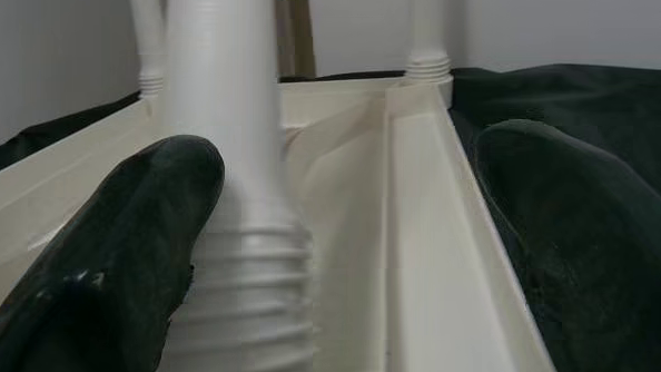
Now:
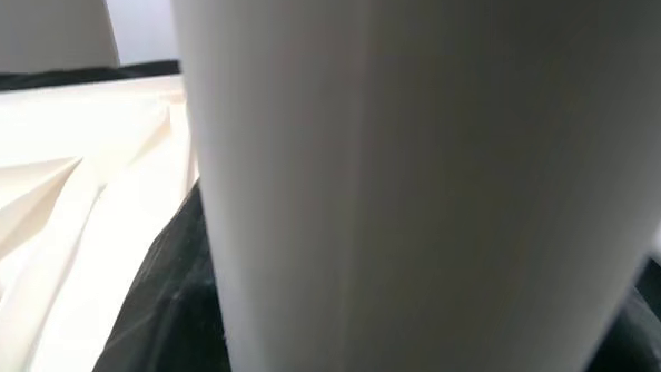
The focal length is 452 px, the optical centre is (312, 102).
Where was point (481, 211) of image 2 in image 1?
out of view
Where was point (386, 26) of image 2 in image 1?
out of view
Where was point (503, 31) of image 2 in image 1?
out of view
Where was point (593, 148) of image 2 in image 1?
out of view
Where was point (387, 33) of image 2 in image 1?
out of view
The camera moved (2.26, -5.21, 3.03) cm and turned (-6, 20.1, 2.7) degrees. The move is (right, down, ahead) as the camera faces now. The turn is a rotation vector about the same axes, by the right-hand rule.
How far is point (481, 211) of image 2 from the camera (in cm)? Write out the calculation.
Same point in image 1: out of view, so can't triangulate
Estimated depth ≈ 4.9 cm
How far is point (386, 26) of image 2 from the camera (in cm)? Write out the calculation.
Same point in image 1: out of view, so can't triangulate
Estimated depth ≈ 4.2 cm
